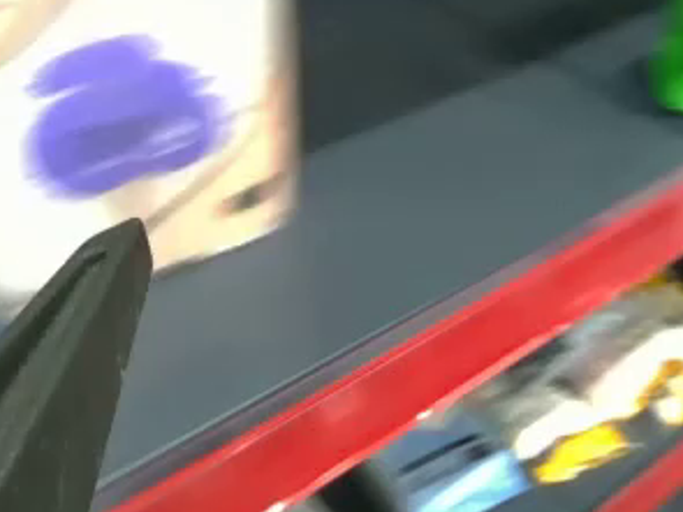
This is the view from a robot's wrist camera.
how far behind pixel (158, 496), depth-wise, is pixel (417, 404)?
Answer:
5.3 cm
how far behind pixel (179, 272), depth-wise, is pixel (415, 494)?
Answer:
30.4 cm
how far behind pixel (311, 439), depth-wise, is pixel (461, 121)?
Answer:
13.7 cm
